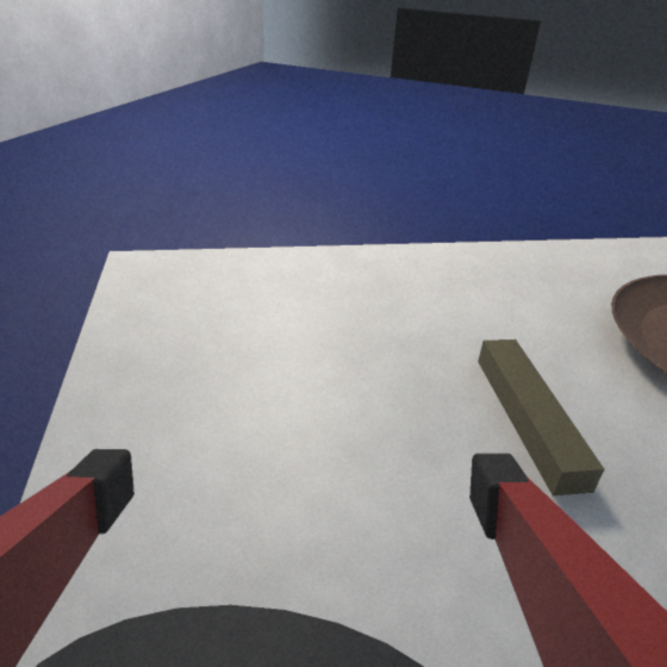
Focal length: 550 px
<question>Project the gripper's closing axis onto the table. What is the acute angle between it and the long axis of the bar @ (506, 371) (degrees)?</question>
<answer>approx. 81 deg</answer>
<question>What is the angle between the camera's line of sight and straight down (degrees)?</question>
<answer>approx. 55 deg</answer>
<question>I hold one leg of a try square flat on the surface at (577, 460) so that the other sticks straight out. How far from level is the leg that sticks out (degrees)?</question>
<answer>approx. 90 deg</answer>
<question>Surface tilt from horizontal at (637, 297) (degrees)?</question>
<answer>approx. 26 deg</answer>
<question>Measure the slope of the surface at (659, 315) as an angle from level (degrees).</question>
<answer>approx. 0 deg</answer>
